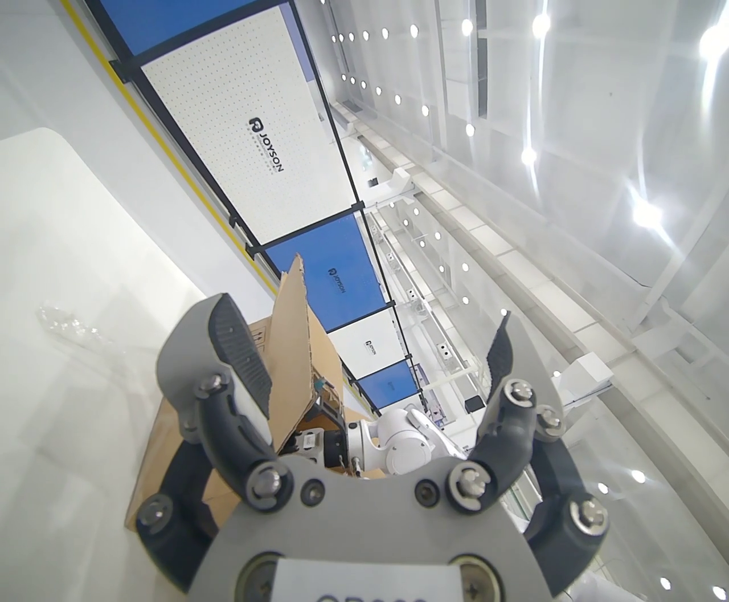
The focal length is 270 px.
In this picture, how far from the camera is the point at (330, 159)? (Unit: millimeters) 2221
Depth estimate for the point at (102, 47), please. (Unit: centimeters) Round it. 140
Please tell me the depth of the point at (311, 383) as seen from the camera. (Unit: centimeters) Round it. 21
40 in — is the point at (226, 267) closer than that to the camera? no
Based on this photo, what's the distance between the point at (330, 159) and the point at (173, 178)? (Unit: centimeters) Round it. 115
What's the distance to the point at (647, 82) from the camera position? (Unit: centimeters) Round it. 465
